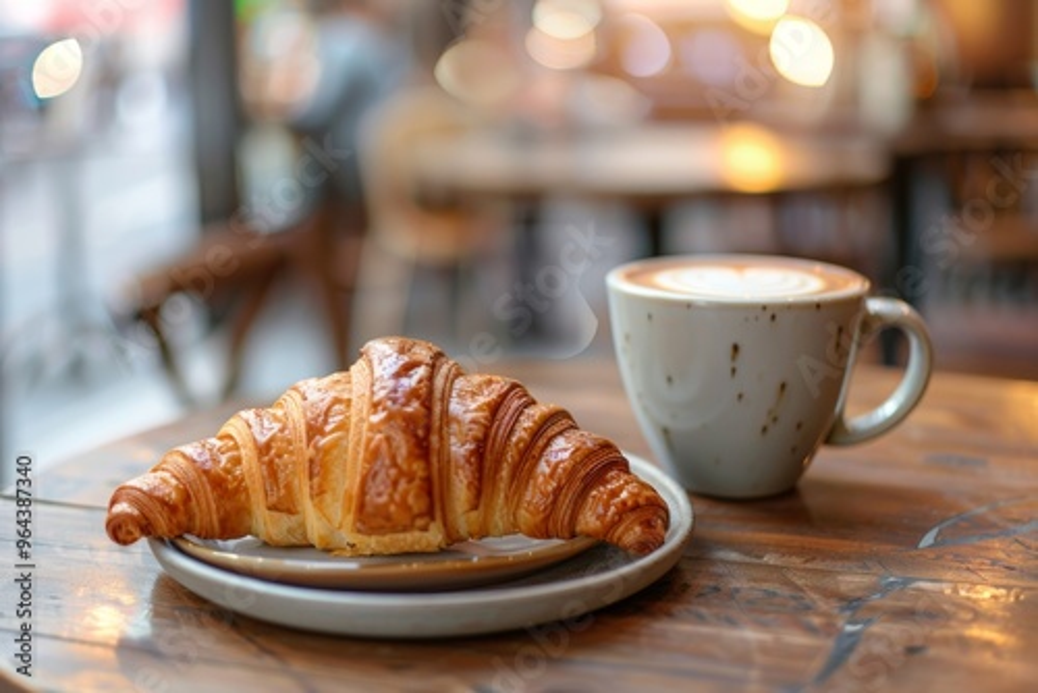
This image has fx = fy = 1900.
Tell me the distance between the croissant seen at 393,467 and the white speckled mug seen at 752,364. Give it in cm. No need to be exact. Answer in a sentence. The distance is about 15 cm.
Estimate how far from the lens the white ceramic plate seen at 449,606 is. Give it in cm. No need to be exact. Tell me briefly. Around 57 cm.
120 cm — is the white speckled mug closer than that to the camera? Write 1 for yes and 0 for no. 1
The croissant seen at 393,467 — depth (cm)? No need to be exact. Answer in a sentence. It's about 60 cm away.
Measure how far the white ceramic plate seen at 449,606 and the point at 472,523 are from each other. Give it in cm. No need to be exact. Tell me briefly. 5 cm or so.
Along the viewing direction, how far away is the point at 463,434 (cm)? No need to be exact. Tell me briefly. Roughly 61 cm from the viewpoint.
What distance is there between the point at 841,322 and the point at 463,434 (cm)? No need to be exact. Tell me briefly. Straight line: 15 cm.
